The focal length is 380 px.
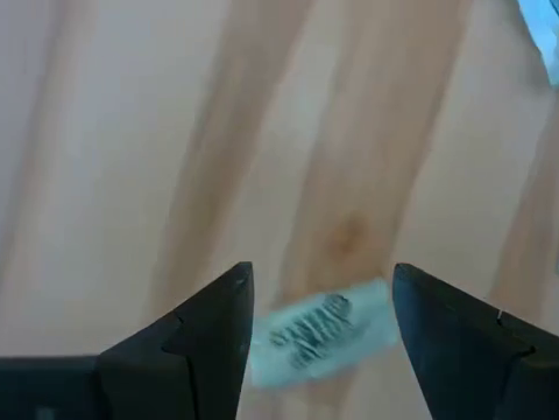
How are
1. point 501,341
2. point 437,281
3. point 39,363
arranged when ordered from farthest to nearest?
point 437,281, point 501,341, point 39,363

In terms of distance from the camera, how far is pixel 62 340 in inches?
5.63

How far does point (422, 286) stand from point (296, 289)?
0.216 feet

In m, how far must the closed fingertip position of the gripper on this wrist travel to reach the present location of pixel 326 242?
0.037

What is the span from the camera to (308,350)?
0.144 m

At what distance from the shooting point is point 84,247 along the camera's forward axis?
0.459ft

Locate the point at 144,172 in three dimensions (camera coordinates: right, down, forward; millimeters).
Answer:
(-49, -14, 138)

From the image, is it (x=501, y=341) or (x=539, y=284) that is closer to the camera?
(x=501, y=341)

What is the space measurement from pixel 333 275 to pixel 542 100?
0.106m

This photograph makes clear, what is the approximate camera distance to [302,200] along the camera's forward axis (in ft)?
0.467

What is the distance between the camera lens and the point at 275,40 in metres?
0.136

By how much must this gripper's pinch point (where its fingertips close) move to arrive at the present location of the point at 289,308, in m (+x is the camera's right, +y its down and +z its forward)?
(-0.010, 0.018, 0.036)

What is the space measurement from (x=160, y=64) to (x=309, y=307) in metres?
0.104

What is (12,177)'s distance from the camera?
5.36 inches

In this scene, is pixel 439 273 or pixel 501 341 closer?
pixel 501 341

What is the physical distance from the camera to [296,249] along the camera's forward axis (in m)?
0.144

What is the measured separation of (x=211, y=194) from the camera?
140mm

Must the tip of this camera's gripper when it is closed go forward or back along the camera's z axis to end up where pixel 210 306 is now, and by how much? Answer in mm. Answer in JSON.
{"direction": "back", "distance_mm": 32}

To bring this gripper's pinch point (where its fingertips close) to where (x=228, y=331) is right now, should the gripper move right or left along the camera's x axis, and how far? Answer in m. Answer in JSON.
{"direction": "left", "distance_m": 0.024}

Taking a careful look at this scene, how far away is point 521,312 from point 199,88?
0.156m

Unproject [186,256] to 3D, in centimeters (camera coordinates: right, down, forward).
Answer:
(-3.5, 1.7, 14.2)

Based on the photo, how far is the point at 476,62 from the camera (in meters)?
0.141

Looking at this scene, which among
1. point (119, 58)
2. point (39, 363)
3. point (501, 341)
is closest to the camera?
point (39, 363)

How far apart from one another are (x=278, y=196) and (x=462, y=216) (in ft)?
0.240

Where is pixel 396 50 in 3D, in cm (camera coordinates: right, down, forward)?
(4.4, -5.9, 13.9)

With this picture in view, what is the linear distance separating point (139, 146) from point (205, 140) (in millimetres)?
24

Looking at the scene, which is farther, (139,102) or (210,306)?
(139,102)
